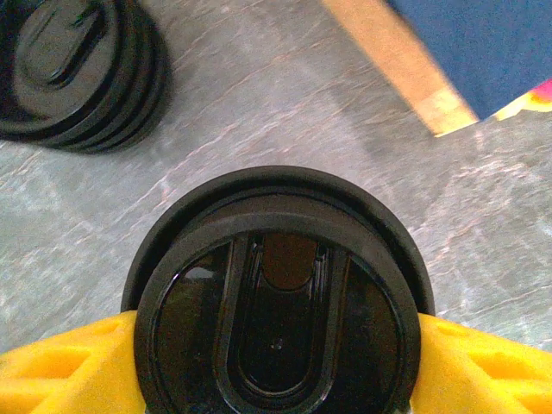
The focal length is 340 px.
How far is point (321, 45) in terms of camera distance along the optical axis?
0.199 meters

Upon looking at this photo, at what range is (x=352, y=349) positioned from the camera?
0.082 m

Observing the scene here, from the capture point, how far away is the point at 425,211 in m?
0.201

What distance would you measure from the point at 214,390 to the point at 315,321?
30 millimetres

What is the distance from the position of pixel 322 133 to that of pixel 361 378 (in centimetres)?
14.6

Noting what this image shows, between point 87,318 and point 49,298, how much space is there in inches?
1.04

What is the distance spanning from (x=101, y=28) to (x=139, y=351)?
0.462 feet

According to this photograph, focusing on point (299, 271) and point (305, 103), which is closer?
point (299, 271)

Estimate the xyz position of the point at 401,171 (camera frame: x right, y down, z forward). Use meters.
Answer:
(0.073, -0.020, 0.200)

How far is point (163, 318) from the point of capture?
0.267 feet

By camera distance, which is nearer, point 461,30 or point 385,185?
point 461,30

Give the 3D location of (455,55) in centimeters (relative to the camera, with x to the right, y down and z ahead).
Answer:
(6.8, -5.7, 12.8)

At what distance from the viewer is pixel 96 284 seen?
0.205 m

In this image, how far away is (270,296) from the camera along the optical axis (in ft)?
0.283

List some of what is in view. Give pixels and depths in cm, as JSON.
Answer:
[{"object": "glossy round black plastic lid", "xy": [276, 302], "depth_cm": 8.6}]

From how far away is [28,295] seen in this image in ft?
0.674

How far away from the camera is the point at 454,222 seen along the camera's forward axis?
20.1cm

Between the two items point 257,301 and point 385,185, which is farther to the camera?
point 385,185
